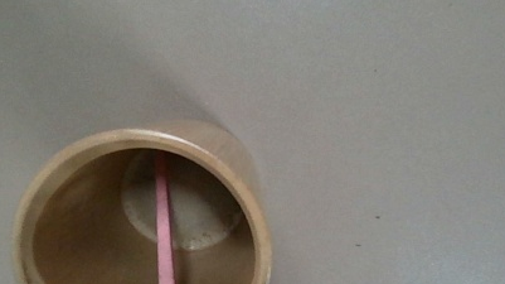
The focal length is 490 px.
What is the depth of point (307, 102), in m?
0.26
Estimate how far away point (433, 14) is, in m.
0.25
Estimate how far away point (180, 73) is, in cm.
26.3
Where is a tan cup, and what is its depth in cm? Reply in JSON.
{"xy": [85, 230], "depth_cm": 21.1}
